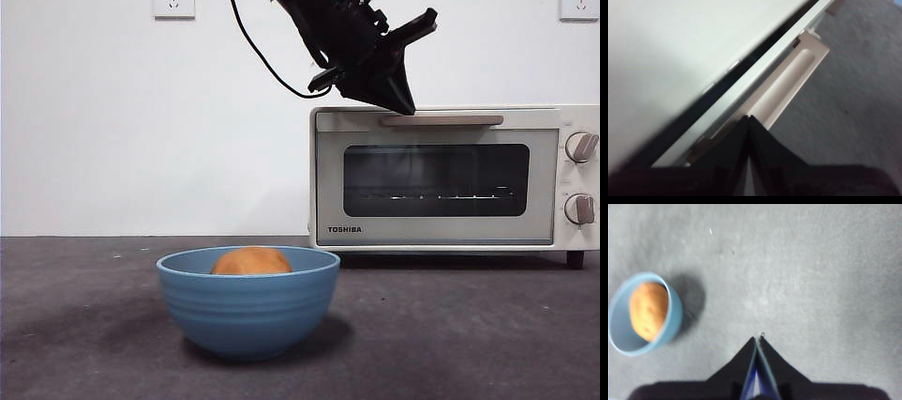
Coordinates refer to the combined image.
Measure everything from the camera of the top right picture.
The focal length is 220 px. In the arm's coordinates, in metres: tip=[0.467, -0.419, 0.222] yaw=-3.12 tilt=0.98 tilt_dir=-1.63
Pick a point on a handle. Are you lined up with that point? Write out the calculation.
Handle: at (788, 85)
Going straight down, the gripper lands at: (732, 191)
Error right in the image: about 0.028 m
Error up in the image: about 0.036 m
Image right, in the arm's axes = (cos(yaw), sin(yaw)) = (cos(-3.12), sin(-3.12)) = (-1.000, -0.022)
Image up, in the arm's axes = (-sin(yaw), cos(yaw)) = (0.022, -1.000)
Move = error right * image right + error up * image up = 0.028 * (-1.000, -0.022) + 0.036 * (0.022, -1.000) = (-0.027, -0.037) m
Goal = tip + move = (0.467, -0.419) + (-0.027, -0.037) = (0.440, -0.456) m
Distance to move = sqrt((-0.027)^2 + (-0.037)^2) = 0.046 m
Lined up (within 0.02 m)? 0.046 >= 0.02, so no
